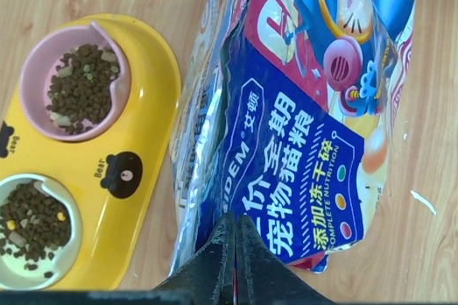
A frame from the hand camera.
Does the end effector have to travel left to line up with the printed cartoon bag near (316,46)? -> No.
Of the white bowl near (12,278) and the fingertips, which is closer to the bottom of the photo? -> The white bowl near (12,278).
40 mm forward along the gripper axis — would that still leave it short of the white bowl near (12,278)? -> Yes.
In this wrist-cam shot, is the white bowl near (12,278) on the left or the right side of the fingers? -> Left.
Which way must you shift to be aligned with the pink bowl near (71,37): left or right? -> Left.
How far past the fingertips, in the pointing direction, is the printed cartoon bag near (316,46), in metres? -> 0.092 m.
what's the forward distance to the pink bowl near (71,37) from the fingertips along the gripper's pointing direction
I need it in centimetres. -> 31.1 cm.
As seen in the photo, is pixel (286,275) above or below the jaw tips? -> Below.
